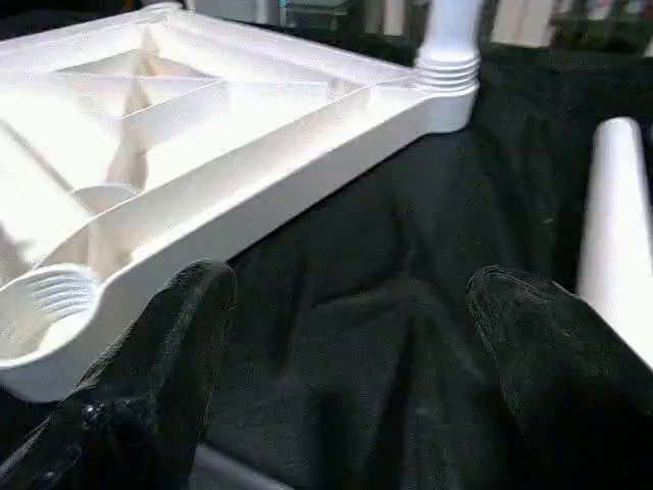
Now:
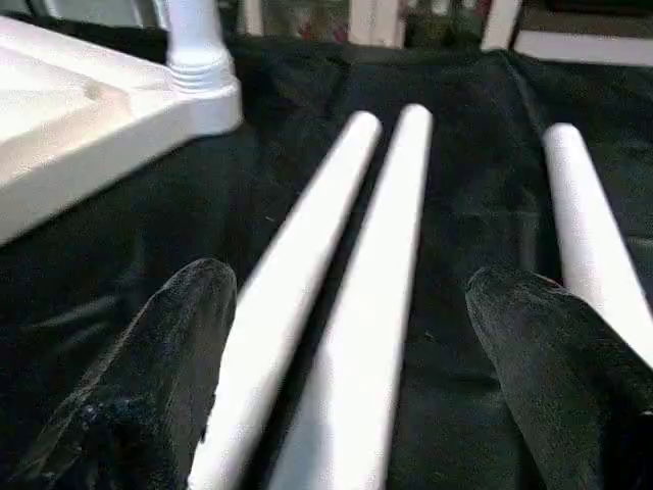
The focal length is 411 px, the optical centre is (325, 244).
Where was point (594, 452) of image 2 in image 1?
on the gripper
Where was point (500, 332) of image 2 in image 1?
on the gripper
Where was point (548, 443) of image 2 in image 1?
on the gripper
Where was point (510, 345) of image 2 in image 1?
on the gripper
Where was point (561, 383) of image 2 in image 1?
on the gripper
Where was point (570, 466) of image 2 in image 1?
on the gripper
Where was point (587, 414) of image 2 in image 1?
on the gripper
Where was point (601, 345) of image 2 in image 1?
on the gripper
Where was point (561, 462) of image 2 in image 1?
on the gripper
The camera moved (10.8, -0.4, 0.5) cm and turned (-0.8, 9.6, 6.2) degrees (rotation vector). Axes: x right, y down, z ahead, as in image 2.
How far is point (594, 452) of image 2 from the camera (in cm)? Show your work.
Same point in image 1: it moves with the camera, so can't triangulate
Depth ~ 6.1 cm
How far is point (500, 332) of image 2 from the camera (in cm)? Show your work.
Same point in image 1: it moves with the camera, so can't triangulate
Depth ~ 8.6 cm
